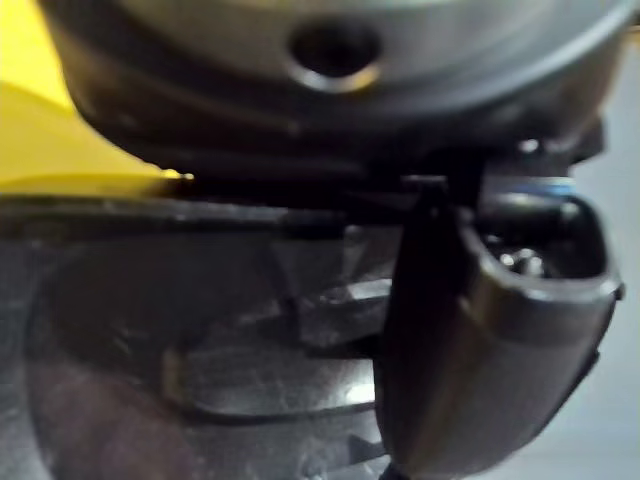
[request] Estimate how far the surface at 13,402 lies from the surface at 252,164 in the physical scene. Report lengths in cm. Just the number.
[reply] 9.0
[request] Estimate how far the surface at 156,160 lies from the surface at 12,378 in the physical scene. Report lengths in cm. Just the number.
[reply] 7.1
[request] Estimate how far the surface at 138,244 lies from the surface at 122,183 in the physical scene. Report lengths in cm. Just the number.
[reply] 1.6
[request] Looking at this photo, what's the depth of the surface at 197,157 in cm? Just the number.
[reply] 6.0
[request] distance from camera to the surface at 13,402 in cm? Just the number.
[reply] 7.6
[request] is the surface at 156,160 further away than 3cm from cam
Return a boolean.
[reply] True
